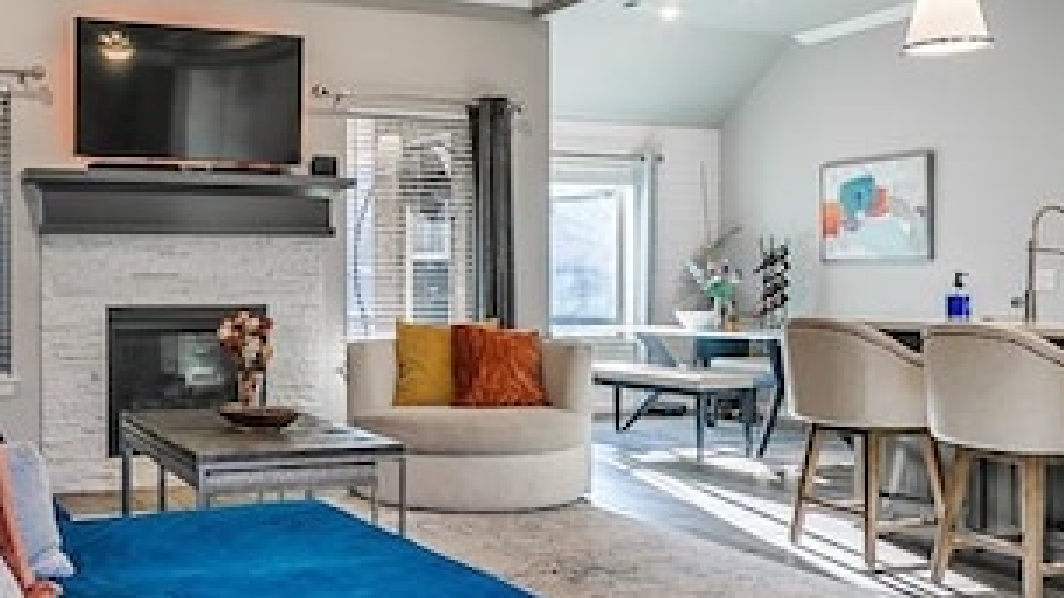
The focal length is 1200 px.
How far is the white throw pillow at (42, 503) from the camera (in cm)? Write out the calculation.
Edges: (16, 440), (56, 581)
Physical size ≈ 30.6 cm
Size in the image = sqrt((56 - 16)^2 + (581 - 440)^2) = 147 px
Distance = focal length * physical size / size in the image = 1200 * 30.6 / 147 = 249.8 cm
